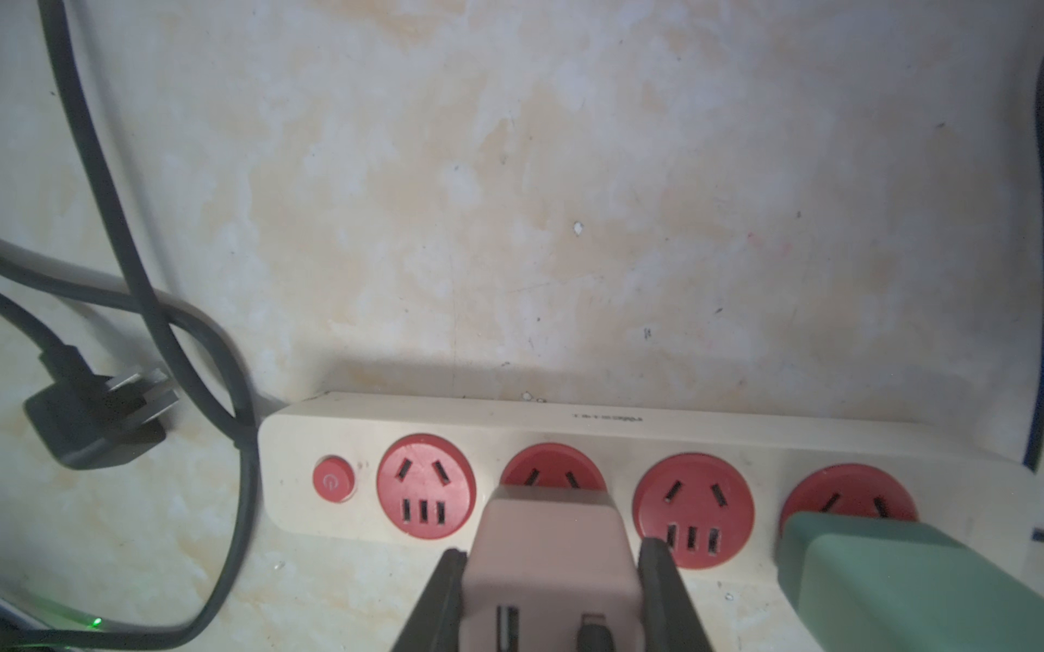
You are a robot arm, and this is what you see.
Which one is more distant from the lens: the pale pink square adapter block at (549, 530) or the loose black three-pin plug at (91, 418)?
loose black three-pin plug
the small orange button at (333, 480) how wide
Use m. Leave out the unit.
0.015
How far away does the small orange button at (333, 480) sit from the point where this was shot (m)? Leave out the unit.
0.129
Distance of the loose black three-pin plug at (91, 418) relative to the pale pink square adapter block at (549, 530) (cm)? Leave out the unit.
18.8
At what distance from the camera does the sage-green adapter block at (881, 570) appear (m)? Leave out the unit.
0.088
